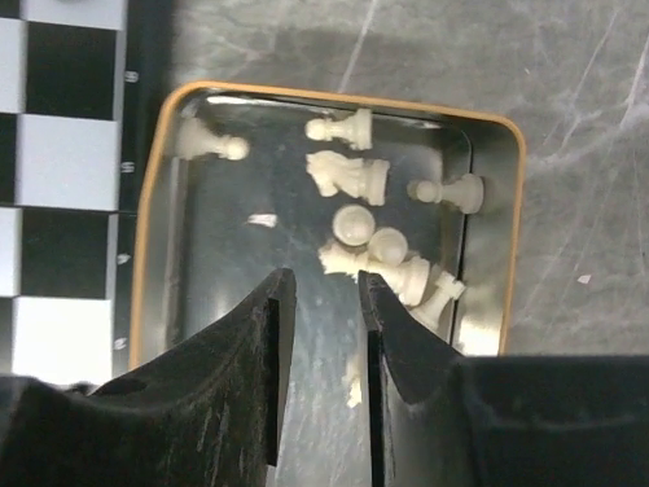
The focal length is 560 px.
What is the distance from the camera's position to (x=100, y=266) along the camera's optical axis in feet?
0.678

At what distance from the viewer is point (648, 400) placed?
0.109 feet

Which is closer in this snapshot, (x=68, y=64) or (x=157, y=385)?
(x=157, y=385)

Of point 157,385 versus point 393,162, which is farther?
point 393,162

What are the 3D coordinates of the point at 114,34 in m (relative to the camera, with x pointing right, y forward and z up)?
(-0.073, 0.195, 0.073)

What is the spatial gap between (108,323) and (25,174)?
0.198 feet

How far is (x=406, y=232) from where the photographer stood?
0.229 m

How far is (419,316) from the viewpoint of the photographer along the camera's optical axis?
0.219 m

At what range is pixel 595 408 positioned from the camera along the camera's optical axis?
0.109 ft

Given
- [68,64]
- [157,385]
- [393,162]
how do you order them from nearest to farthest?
[157,385] < [68,64] < [393,162]

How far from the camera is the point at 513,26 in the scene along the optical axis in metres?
0.222

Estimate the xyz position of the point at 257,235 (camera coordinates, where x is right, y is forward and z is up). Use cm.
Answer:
(-2.6, 22.4, 0.4)

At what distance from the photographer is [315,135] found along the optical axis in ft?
0.702

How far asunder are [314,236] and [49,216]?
0.096 metres

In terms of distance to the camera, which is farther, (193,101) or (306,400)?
(306,400)

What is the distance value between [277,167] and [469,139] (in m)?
0.078

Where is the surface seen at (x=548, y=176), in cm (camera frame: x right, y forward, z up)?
(9.5, 23.4, 2.8)

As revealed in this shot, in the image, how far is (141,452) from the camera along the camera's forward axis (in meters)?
0.052

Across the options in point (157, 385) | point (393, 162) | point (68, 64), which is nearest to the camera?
point (157, 385)

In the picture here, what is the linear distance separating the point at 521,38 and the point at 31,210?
0.199 m

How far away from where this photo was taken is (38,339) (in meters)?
0.208

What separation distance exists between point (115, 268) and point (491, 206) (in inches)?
5.48

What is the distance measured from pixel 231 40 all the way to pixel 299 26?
27 millimetres
